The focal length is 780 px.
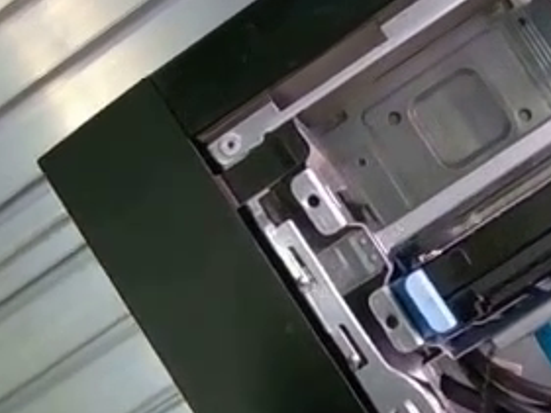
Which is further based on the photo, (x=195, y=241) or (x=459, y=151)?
(x=459, y=151)

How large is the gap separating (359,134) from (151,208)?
0.177 m

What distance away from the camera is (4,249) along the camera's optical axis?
15.28 inches

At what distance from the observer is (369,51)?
187 mm

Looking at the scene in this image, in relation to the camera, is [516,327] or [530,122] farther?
[530,122]

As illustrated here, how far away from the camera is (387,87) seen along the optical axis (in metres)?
0.348

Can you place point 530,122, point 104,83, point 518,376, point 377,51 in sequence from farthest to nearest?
point 104,83 → point 530,122 → point 518,376 → point 377,51

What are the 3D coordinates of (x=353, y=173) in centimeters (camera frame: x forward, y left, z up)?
(34.9, -3.6, 1.5)

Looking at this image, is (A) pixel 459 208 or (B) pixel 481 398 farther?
(B) pixel 481 398

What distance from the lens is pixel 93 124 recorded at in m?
0.193

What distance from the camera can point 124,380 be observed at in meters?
0.376

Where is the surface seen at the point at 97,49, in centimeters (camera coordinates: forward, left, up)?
(38.1, 8.6, 7.6)

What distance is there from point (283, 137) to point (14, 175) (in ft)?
0.782

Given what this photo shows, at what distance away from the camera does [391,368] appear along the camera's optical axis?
0.184 m

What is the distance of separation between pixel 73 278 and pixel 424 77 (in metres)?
0.192

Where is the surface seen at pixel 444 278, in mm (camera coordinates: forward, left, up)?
(196, -43, -19)

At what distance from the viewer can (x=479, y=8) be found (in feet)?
1.119

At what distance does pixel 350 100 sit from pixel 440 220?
0.161 metres

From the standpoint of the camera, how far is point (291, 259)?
0.619 feet

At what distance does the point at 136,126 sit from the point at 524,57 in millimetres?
212

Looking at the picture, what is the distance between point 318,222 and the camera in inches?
7.77

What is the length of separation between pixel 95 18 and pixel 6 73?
5.2cm

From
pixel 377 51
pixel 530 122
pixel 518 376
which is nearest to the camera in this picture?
pixel 377 51
